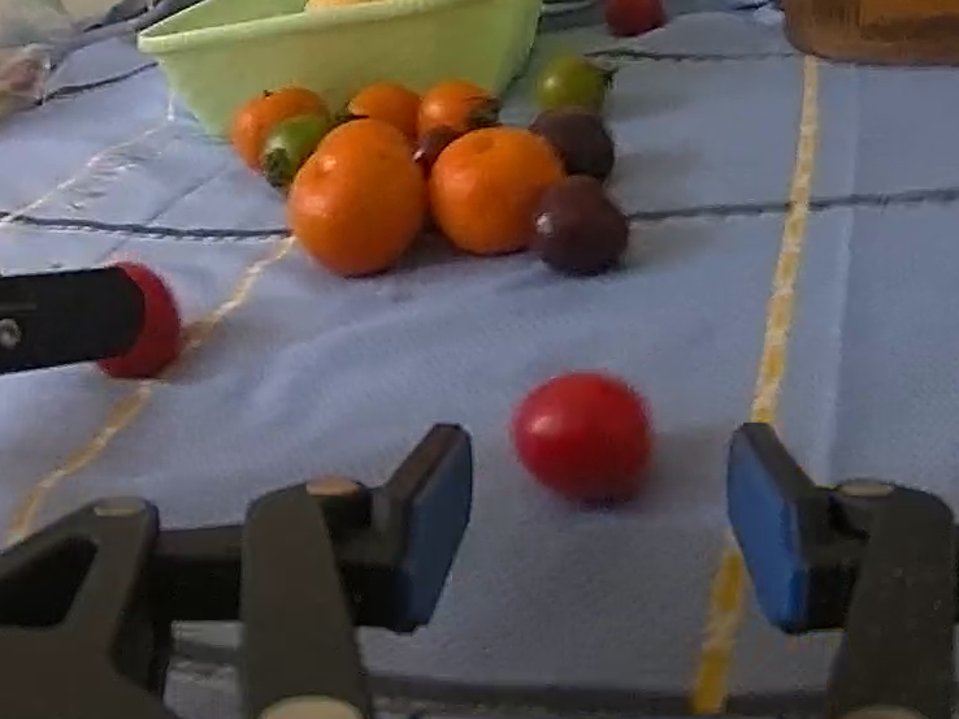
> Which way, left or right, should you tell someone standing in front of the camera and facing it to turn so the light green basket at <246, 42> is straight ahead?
right
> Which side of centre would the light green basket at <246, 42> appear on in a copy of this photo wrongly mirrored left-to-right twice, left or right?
left
